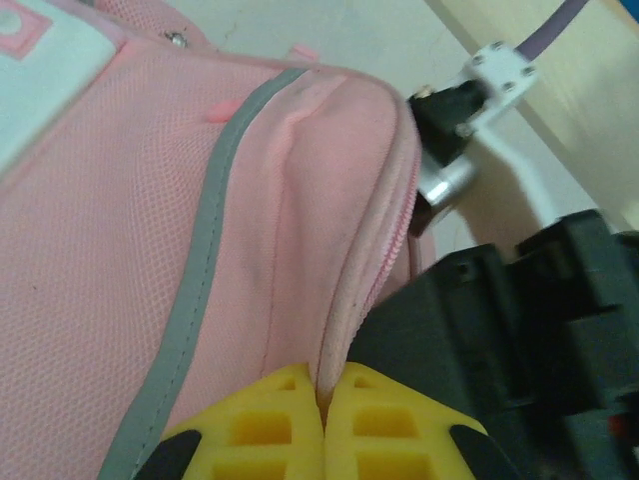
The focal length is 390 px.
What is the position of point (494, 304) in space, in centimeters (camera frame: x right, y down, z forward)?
(4.8, 1.8, 10.7)

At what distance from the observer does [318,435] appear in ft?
0.20

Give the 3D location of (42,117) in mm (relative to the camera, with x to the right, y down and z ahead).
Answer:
(-119, -52, 166)

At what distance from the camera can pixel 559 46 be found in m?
0.48

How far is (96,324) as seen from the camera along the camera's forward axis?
13.8 centimetres

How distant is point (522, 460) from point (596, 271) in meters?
0.05

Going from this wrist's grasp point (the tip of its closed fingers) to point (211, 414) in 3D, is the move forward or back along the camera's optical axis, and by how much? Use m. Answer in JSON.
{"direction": "back", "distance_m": 0.024}

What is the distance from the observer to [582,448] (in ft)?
0.27

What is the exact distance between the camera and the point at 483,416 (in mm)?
98

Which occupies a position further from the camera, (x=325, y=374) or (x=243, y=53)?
(x=243, y=53)

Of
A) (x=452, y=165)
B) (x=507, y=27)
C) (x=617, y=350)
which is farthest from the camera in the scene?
(x=507, y=27)

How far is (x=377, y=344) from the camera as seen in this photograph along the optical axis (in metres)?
0.11

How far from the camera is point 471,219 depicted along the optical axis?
14.6 cm

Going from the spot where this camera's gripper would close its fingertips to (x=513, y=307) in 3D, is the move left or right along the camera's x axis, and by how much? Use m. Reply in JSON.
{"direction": "right", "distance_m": 0.051}

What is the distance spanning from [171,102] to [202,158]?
37 millimetres

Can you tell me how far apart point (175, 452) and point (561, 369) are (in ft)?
0.27

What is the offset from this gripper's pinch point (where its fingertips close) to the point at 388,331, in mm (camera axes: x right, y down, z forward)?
(17, -10, 13)

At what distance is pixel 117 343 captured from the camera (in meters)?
0.14

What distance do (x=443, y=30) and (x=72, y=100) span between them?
0.47m

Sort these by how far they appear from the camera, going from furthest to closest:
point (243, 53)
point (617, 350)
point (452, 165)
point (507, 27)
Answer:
point (507, 27) > point (243, 53) > point (452, 165) > point (617, 350)

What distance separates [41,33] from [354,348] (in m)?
0.19

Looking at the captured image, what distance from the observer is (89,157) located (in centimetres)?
16.4

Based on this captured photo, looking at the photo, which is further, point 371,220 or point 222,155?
point 222,155

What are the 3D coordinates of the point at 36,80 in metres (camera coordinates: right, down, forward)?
(-0.122, -0.068, 0.168)

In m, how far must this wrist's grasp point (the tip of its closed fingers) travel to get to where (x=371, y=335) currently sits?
0.02

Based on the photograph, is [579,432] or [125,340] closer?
[579,432]

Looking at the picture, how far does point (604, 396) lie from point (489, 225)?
0.228 feet
